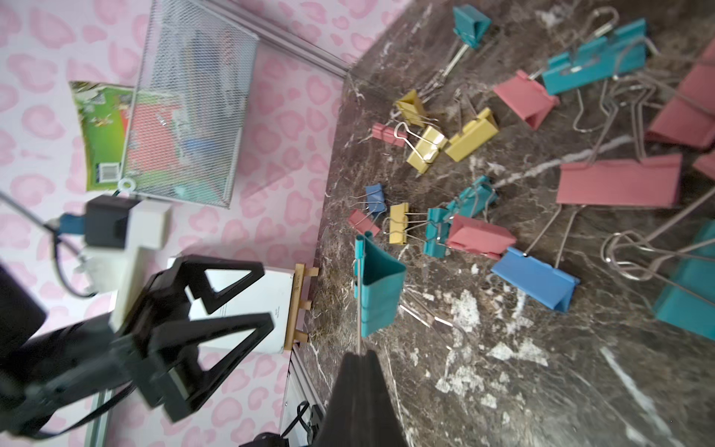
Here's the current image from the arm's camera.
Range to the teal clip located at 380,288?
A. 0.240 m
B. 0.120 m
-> B.
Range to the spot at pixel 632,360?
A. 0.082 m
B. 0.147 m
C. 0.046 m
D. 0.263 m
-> B.
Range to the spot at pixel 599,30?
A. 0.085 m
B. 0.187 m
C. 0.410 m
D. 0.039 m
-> B.
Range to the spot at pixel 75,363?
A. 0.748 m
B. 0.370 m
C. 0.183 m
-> C.
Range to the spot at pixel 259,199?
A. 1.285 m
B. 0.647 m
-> B.
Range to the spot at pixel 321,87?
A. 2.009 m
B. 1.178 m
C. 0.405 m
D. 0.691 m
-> D.
